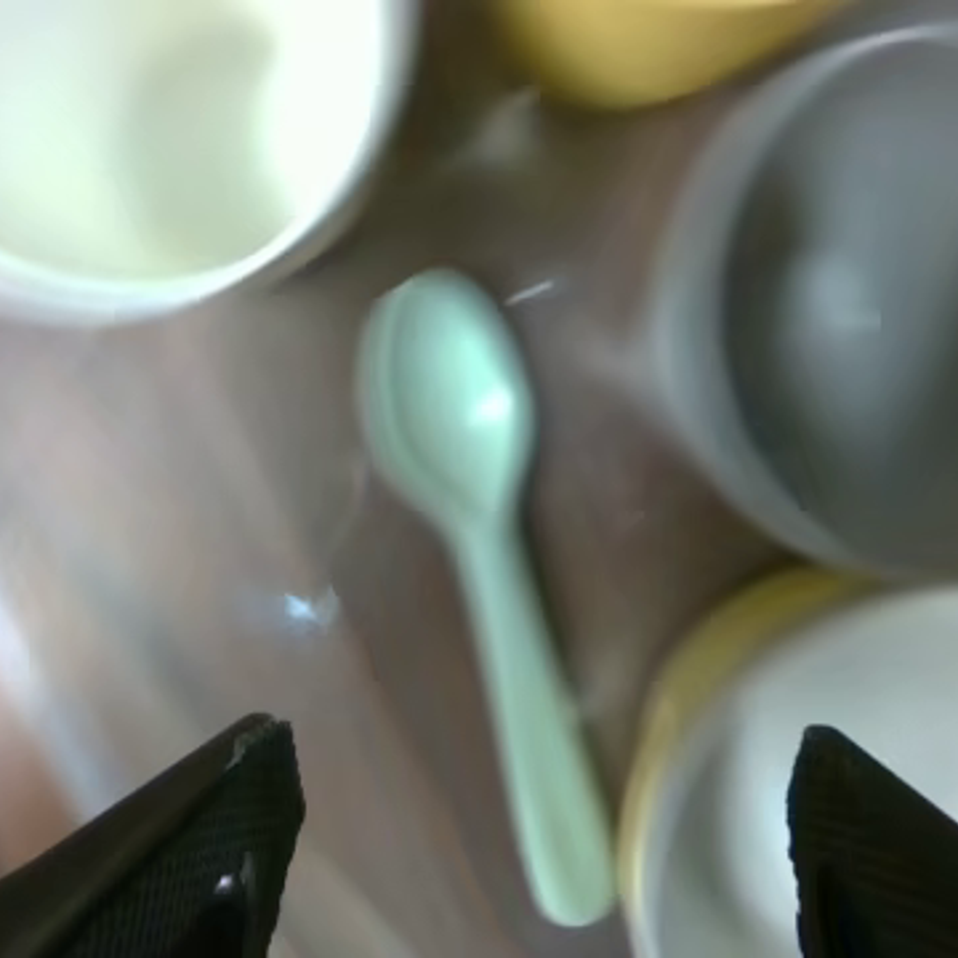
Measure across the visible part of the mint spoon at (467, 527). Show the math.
Physical size ≈ 15.6 cm
Edges: (423, 276), (533, 894)
Size in the image = √((533 - 423)² + (894 - 276)²) = 628 px
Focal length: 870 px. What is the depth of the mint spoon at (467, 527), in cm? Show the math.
Depth = focal length × physical size / size in the image = 870 × 15.6 / 628 = 21.6 cm
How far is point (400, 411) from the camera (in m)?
0.201
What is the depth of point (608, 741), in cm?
21.6
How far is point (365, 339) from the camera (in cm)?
19.8
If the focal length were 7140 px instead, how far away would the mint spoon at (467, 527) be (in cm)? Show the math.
Depth = focal length × physical size / size in the image = 7140 × 15.6 / 628 = 177.4 cm
